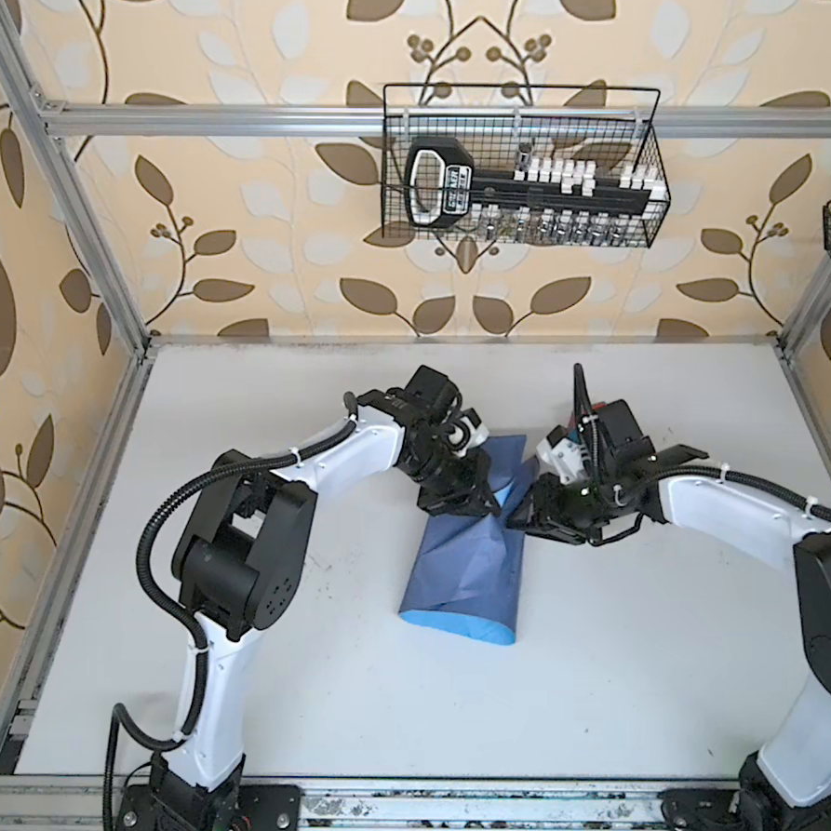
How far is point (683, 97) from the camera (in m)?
0.919
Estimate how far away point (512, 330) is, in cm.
124.9
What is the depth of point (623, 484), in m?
0.703
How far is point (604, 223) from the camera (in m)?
0.881
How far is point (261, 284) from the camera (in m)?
1.174
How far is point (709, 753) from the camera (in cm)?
80.2
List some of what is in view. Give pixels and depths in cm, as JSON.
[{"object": "black socket wrench set", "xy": [543, 200], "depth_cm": 84.7}]
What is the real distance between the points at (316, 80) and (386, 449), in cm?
54.0
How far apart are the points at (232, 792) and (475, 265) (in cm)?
82.1
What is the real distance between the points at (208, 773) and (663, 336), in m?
1.001
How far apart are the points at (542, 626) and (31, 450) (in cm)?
73.9
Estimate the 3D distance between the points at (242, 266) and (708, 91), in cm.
74.0
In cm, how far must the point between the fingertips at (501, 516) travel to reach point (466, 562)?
9.0
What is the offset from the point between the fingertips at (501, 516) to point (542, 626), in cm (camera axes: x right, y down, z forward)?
5.3, 14.3, -1.8
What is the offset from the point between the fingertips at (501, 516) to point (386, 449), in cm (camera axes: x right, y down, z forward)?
-14.2, -10.2, -22.4
